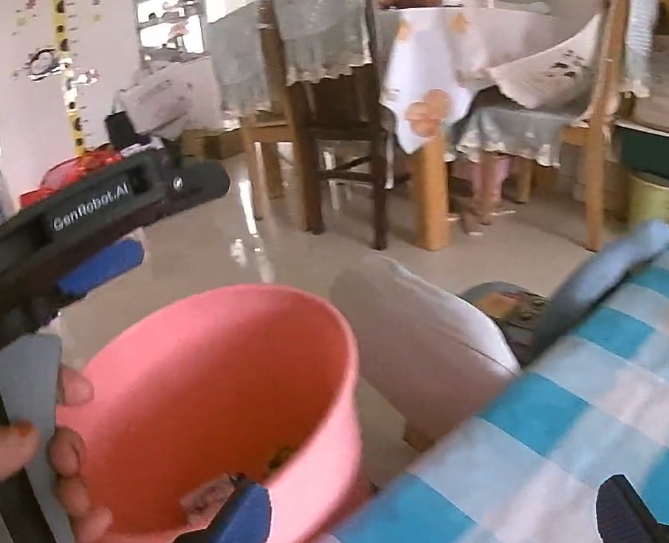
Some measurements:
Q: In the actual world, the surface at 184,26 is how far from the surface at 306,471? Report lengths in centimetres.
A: ~428.4 centimetres
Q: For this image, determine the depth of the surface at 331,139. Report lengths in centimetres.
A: ~151.7 centimetres
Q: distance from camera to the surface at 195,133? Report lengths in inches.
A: ~129.2 inches
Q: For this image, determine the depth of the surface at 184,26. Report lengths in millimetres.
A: ~3512 millimetres
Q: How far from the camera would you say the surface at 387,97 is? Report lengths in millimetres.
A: ~1168 millimetres
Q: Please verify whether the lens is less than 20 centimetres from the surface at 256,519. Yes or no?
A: yes
